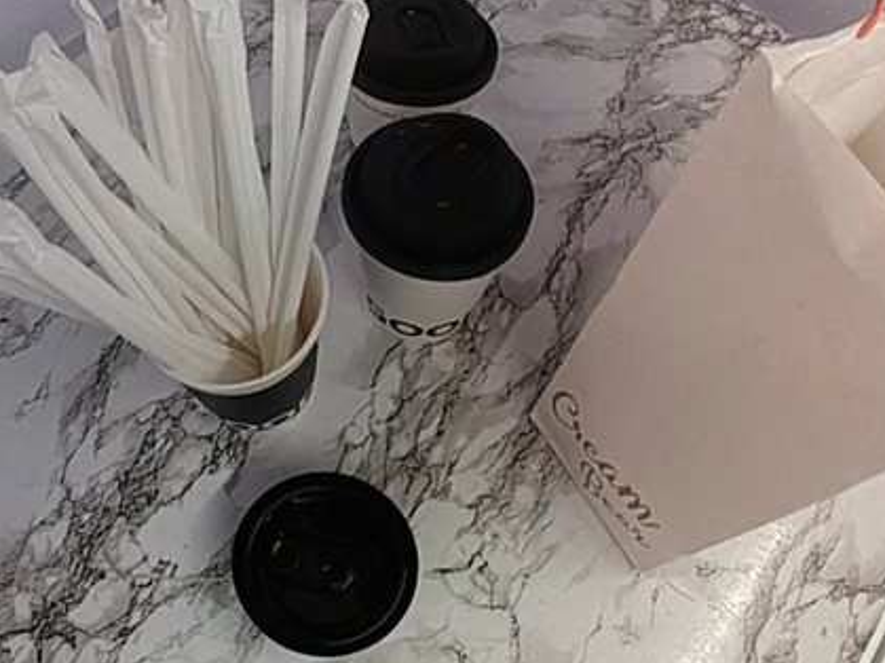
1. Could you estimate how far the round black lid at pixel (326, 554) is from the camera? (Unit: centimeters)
I'd estimate 34.7 centimeters.
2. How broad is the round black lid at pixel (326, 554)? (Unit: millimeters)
I'd estimate 89 millimeters.
